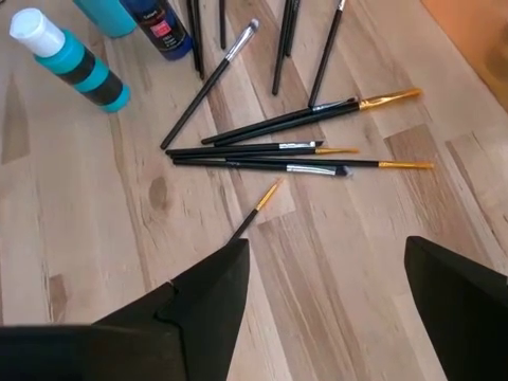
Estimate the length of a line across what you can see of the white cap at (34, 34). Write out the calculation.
Actual span ~ 2.5 cm
Opposite edges: (25, 44), (49, 19)
Span in the image = sqrt((49 - 25)**2 + (44 - 19)**2) = 35 px
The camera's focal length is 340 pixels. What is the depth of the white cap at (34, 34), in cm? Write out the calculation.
Distance = focal length * actual span / span in the image = 340 * 2.5 / 35 = 24.3 cm
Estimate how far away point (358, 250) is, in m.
0.27
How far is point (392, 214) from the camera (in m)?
0.27
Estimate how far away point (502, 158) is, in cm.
26.9
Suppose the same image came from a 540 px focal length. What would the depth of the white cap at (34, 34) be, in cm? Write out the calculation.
Distance = focal length * actual span / span in the image = 540 * 2.5 / 35 = 38.6 cm
